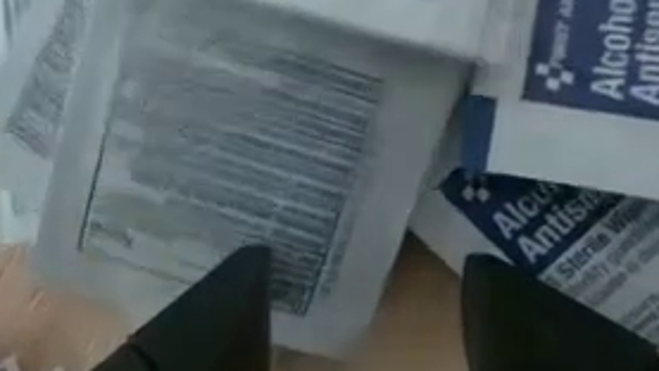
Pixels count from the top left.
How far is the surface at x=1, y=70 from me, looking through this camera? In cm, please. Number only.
11.6
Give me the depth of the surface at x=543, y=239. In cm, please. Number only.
10.9
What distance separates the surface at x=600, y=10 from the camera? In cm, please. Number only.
10.4
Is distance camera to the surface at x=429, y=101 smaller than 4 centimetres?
no
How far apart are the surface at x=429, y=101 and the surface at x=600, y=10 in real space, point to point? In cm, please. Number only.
2.6
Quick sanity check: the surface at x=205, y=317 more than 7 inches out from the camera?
no
